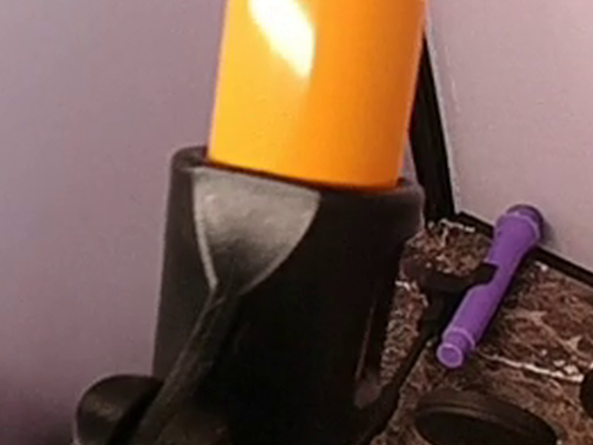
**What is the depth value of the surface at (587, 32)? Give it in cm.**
64.0 cm

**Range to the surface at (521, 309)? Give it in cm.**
74.8 cm

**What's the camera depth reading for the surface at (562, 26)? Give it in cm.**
66.3 cm

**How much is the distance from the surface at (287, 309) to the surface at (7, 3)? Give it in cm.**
56.7 cm

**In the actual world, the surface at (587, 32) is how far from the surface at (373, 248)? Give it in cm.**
60.0 cm

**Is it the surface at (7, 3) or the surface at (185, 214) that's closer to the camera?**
the surface at (185, 214)

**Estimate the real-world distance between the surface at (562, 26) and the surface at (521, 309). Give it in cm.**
27.5 cm

